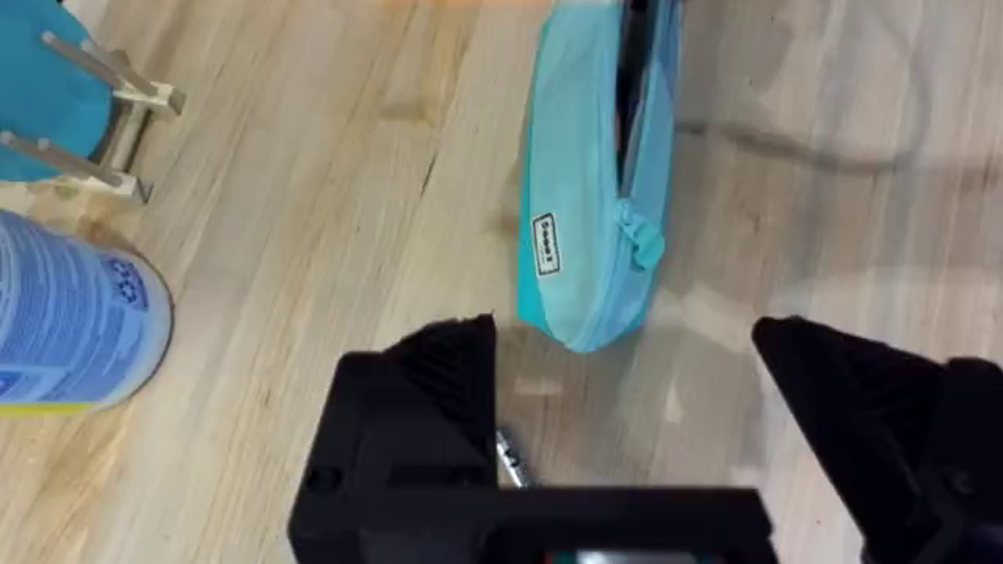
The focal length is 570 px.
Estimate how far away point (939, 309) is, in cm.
33.7
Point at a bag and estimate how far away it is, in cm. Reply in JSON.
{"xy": [593, 204], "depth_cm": 27.5}
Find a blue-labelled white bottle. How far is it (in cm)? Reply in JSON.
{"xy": [85, 300], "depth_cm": 30.3}
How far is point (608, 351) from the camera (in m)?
0.35
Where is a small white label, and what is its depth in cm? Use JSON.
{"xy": [544, 224], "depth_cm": 31.4}
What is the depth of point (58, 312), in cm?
28.6
